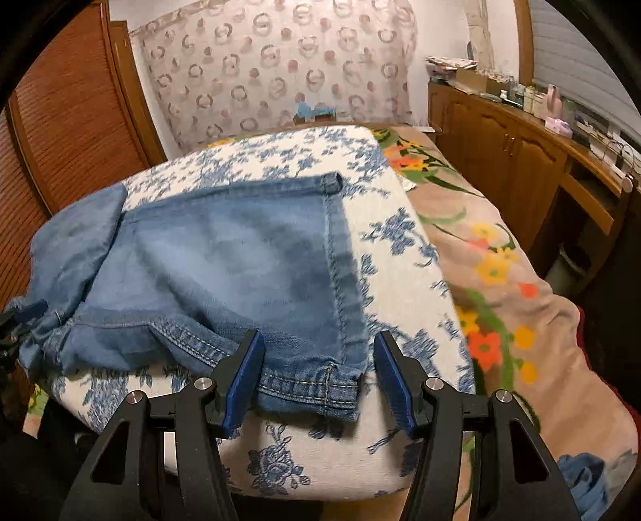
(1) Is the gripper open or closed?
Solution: Open
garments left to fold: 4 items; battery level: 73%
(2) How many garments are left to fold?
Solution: There are 4 items left to fold.
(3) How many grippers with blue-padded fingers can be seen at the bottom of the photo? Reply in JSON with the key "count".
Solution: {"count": 1}
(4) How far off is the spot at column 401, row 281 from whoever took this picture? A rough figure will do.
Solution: 15 cm
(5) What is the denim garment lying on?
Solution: A white fabric with blue floral print
